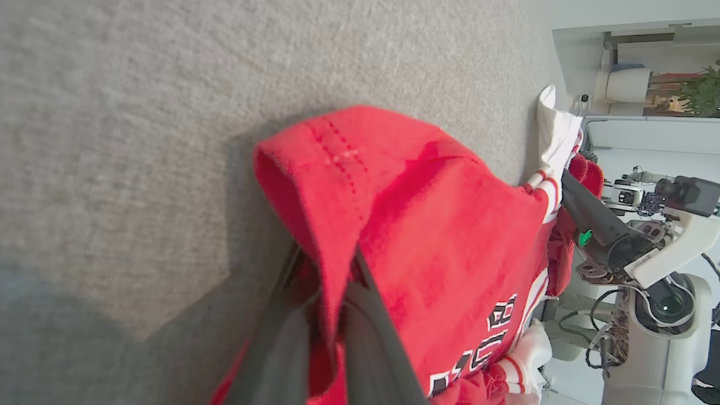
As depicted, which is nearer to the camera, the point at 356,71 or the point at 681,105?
the point at 356,71

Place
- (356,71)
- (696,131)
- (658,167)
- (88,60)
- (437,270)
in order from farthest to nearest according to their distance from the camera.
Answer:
1. (658,167)
2. (696,131)
3. (437,270)
4. (356,71)
5. (88,60)

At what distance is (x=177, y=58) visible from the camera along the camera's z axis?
62mm

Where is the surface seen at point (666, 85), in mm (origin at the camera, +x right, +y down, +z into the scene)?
(2669, -1027, 3535)

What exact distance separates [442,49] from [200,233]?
117 millimetres

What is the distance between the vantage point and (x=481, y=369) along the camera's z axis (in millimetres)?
284

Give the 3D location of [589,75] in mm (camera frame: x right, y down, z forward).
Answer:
(1850, -1026, 3265)

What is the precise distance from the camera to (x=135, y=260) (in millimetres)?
62

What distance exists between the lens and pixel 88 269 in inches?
2.18

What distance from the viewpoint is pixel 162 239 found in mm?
65

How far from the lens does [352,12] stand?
9.9 centimetres

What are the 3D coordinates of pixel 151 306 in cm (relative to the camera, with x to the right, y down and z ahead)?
(-4.0, 2.0, 6.6)

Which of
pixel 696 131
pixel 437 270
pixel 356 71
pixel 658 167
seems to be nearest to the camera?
pixel 356 71

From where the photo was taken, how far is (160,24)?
2.32 inches

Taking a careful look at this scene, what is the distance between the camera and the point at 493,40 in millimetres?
198

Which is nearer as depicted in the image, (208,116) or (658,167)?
(208,116)

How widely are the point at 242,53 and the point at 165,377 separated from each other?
68mm

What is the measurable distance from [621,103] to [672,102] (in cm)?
38.6

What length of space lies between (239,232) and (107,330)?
0.031 meters

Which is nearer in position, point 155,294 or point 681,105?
point 155,294

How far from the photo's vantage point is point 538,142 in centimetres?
32.2

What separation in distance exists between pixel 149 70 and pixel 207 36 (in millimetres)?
13
